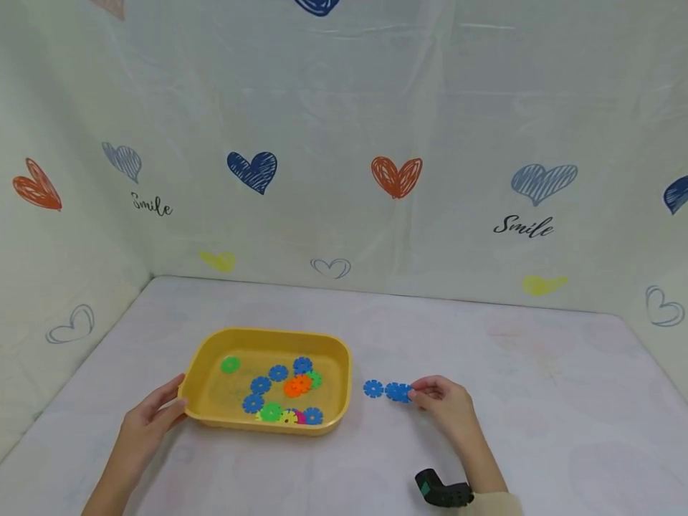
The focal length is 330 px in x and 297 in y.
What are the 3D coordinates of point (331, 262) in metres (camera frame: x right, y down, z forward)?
(-0.025, 0.010, 0.654)

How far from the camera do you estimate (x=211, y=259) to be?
25.90 inches

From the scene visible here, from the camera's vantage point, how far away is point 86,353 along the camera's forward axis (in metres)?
0.559

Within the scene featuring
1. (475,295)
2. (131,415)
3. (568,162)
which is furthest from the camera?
(475,295)

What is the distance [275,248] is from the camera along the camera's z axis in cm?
63.1

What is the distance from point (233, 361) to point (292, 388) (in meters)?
0.122

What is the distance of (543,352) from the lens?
0.619 metres

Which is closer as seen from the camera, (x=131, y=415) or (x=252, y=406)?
(x=131, y=415)

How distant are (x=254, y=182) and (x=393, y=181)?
21.1 cm

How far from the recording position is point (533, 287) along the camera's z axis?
653 mm

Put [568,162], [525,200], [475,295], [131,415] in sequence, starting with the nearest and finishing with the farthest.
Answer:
[131,415], [568,162], [525,200], [475,295]

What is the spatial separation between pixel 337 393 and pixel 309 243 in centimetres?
28.7

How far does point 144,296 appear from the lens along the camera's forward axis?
2.227ft

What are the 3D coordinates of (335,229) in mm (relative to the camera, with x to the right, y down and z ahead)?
(-16, -55, 578)

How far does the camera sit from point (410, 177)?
0.480m

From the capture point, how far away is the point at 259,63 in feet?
1.244

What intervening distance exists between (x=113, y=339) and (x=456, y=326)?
650mm

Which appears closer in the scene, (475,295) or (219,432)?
(219,432)

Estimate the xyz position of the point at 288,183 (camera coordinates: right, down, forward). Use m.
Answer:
(-0.086, -0.128, 0.510)

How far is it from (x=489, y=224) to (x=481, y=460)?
36.1 centimetres

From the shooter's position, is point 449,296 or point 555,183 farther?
point 449,296

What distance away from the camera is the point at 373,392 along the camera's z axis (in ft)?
1.779

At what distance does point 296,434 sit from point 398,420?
15.3 cm
